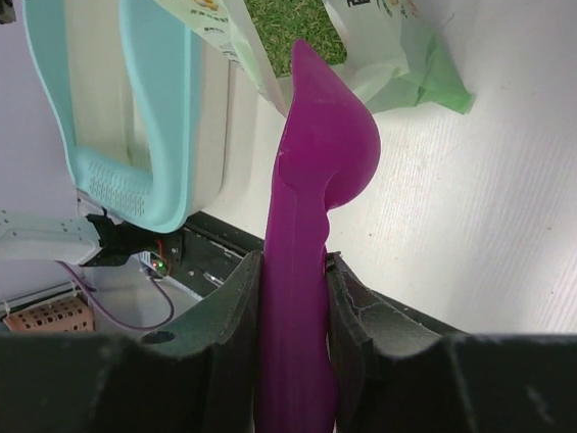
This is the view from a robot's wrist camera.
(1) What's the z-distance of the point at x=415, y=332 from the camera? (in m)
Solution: Around 0.08 meters.
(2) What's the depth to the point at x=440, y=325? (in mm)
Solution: Around 448 millimeters.
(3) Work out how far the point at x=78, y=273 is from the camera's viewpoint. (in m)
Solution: Around 1.02 meters.
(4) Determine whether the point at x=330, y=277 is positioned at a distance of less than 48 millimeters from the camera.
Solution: Nope.
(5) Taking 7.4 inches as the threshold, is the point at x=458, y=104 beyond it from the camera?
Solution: Yep.
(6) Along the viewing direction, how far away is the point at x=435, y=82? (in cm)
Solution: Around 37 centimeters.
